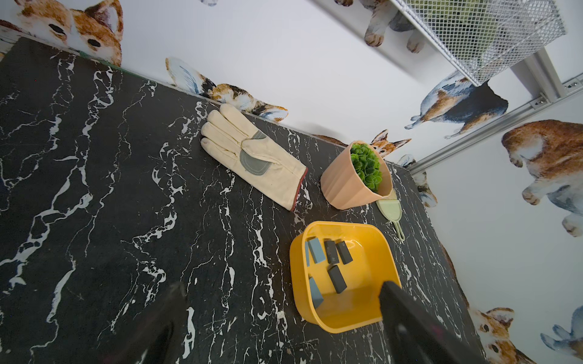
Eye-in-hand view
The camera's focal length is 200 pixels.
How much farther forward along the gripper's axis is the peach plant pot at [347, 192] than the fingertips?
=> About 0.317m.
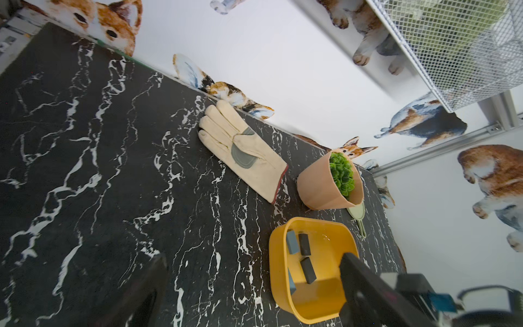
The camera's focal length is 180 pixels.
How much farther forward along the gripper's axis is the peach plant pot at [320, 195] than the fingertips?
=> About 0.294m.
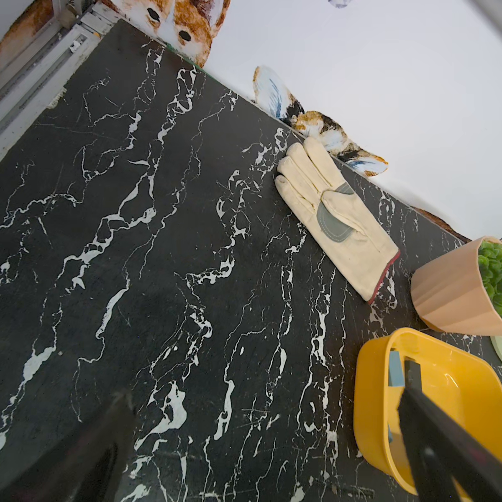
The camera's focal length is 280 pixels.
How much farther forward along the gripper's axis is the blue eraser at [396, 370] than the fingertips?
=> About 0.219m.
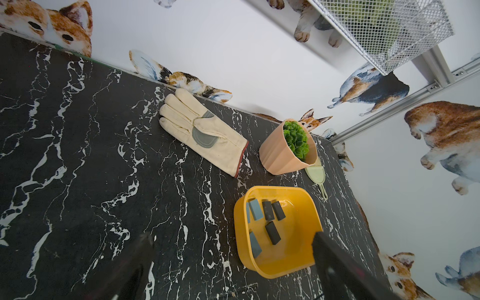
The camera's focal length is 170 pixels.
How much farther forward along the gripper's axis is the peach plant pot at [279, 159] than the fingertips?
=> About 0.321m.
